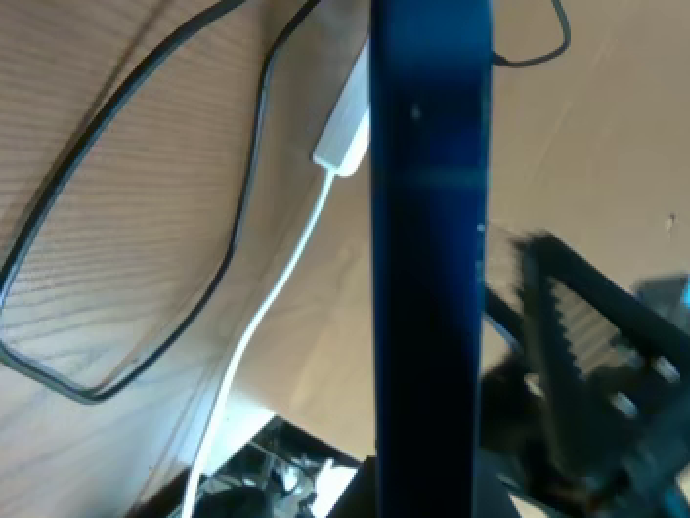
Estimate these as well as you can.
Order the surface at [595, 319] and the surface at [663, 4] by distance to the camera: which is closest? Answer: The surface at [595, 319]
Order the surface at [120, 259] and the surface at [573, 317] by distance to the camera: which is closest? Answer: The surface at [573, 317]
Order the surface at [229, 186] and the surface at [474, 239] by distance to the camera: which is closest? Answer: The surface at [474, 239]
